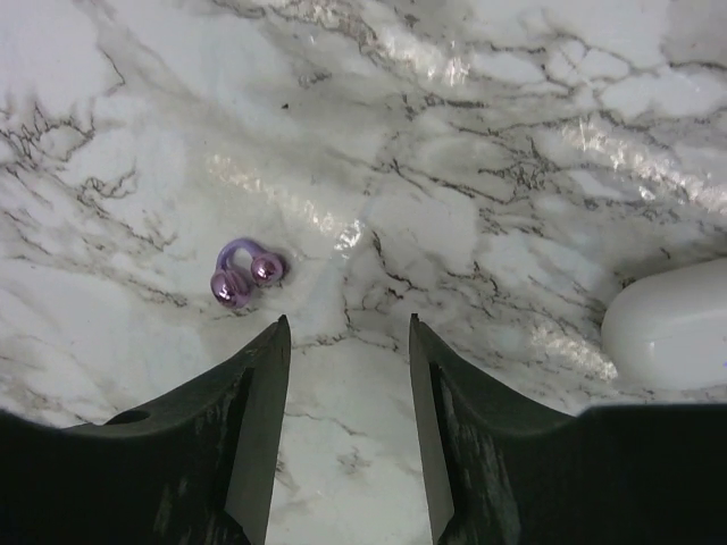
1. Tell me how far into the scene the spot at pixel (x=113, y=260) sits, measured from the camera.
Around 8.2 inches
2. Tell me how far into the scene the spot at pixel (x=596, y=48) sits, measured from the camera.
Around 5.4 inches
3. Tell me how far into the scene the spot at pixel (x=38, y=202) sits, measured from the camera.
Around 8.2 inches
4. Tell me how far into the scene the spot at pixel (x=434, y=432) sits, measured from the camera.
Around 3.8 inches
